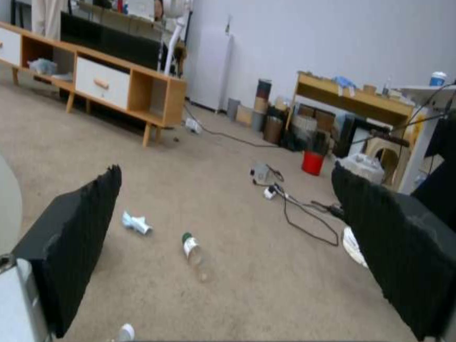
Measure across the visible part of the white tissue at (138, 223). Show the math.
Real span ≈ 11.6 cm
Opposite edges: (122, 217), (152, 229)
Span in the image = √((152 - 122)² + (229 - 217)²) = 32 px
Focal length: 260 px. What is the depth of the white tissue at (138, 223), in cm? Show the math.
Depth = focal length × real span / span in the image = 260 × 11.6 / 32 = 94.2 cm
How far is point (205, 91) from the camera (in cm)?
451.2
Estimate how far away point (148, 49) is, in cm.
206.1
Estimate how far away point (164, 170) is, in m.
1.550
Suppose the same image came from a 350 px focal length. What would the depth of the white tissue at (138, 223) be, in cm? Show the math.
Depth = focal length × real span / span in the image = 350 × 11.6 / 32 = 126.9 cm
